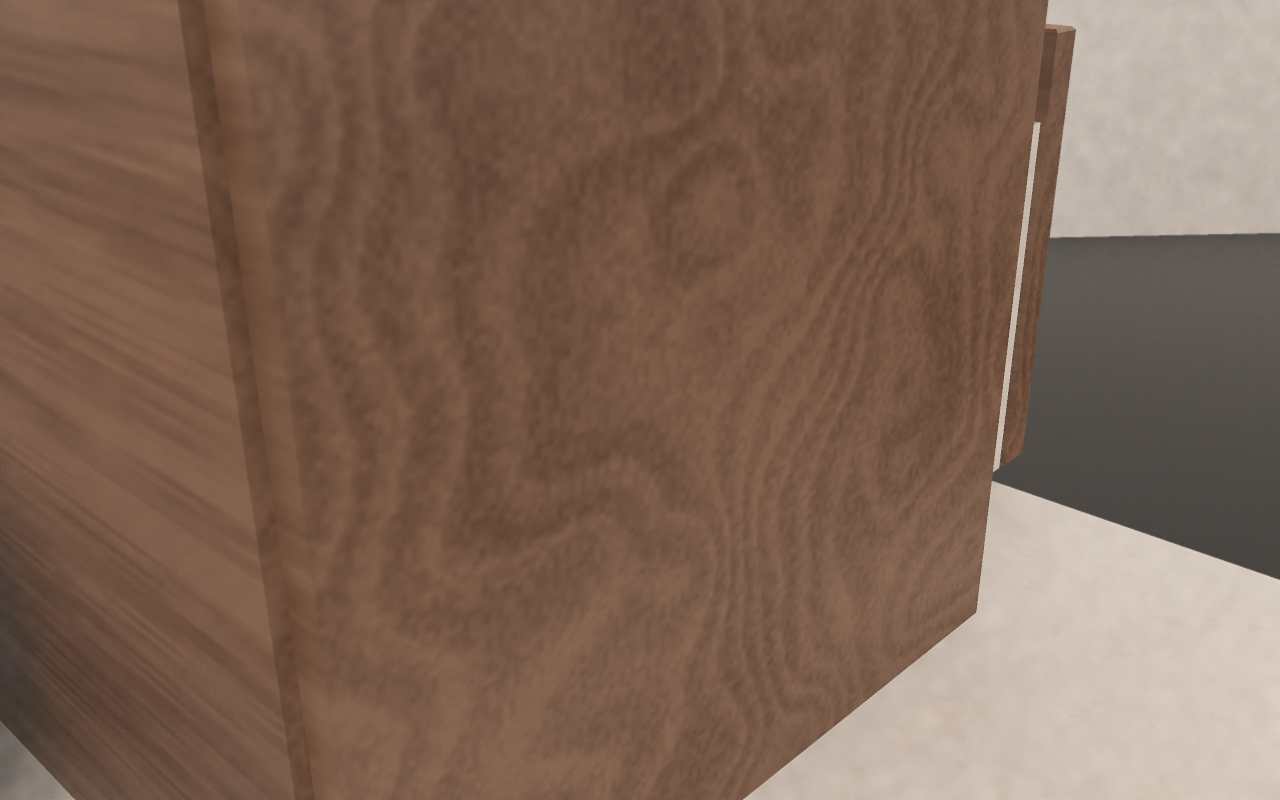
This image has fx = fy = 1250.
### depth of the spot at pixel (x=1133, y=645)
Roughly 0.361 meters.

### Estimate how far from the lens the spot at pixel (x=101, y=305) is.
The depth is 0.204 meters.

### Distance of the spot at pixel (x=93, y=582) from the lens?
The depth is 0.247 meters.

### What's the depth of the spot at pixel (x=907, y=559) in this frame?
Looks like 0.333 meters.

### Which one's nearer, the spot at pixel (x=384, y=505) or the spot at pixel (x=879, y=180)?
I'd say the spot at pixel (x=384, y=505).

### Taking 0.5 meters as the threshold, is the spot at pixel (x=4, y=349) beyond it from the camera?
no

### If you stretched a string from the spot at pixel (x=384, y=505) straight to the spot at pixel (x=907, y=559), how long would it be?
Close to 0.179 meters.

